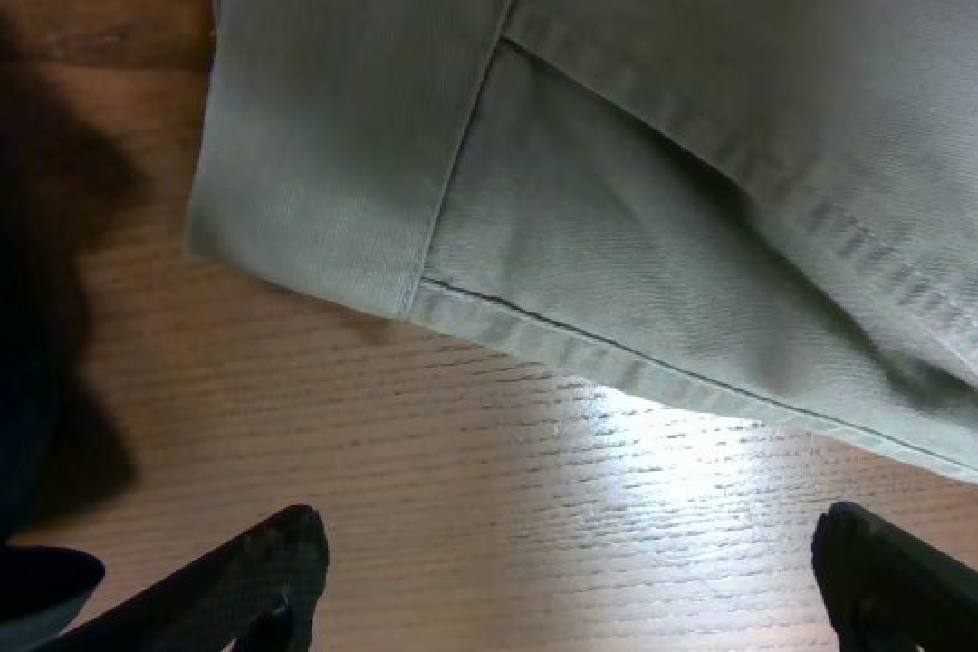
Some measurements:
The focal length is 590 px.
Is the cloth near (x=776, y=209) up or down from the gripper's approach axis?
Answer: up
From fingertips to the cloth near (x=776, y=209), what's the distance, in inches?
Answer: 2.7 in
